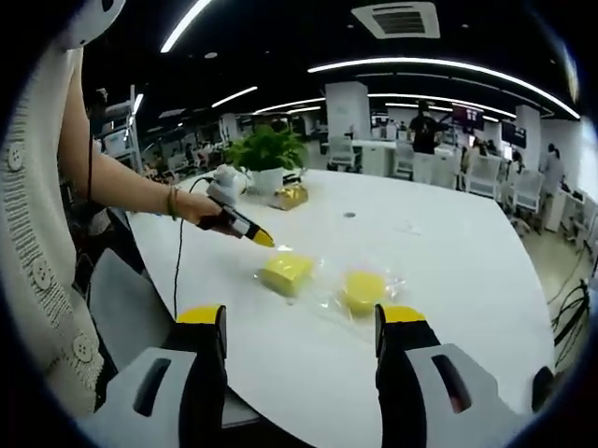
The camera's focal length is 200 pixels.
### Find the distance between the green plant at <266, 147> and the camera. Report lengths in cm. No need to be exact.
about 82 centimetres

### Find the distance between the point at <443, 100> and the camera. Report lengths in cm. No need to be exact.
about 372 centimetres

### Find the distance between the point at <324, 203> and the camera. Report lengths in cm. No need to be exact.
about 79 centimetres

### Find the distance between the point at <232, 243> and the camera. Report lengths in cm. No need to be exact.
about 58 centimetres

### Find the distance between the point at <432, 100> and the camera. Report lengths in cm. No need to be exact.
about 393 centimetres

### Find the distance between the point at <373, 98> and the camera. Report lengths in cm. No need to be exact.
about 479 centimetres

